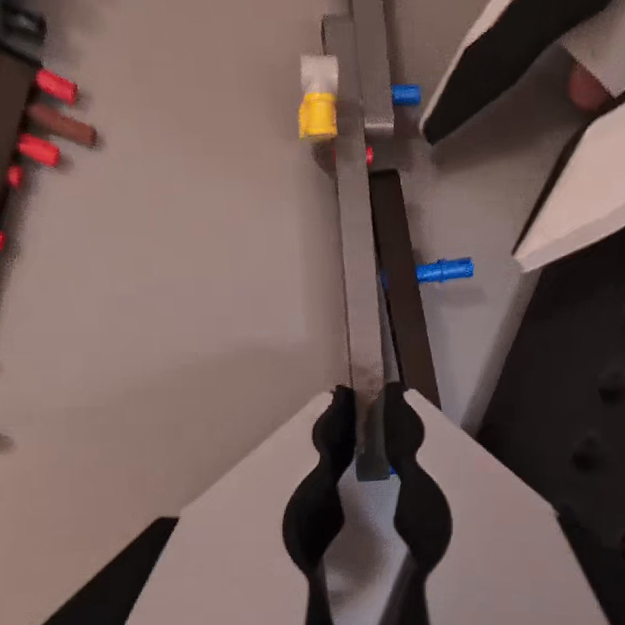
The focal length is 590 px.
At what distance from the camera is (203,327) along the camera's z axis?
0.165 meters

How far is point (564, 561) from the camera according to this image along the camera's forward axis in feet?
0.252

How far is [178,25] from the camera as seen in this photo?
0.181 m

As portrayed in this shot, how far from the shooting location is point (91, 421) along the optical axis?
0.155m

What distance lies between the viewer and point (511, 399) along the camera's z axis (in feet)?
0.541

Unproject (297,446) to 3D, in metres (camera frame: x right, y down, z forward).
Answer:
(-0.003, 0.027, 0.111)

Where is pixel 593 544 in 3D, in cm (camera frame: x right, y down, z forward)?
(4.3, 3.5, 8.0)

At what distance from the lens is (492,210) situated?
0.615 feet

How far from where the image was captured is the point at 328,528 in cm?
9.8

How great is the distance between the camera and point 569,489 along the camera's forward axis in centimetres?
15.3

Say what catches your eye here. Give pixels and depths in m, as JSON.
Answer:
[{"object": "long grey beam assembly", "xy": [356, 235], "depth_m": 0.156}, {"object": "black beam", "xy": [402, 285], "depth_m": 0.155}, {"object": "yellow-and-grey connector", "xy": [317, 110], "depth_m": 0.153}]
